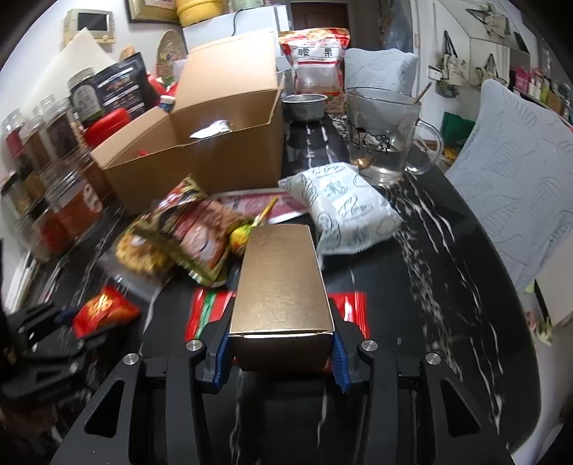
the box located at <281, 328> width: 4 centimetres.
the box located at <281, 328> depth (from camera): 9 centimetres.
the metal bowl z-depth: 38 centimetres.
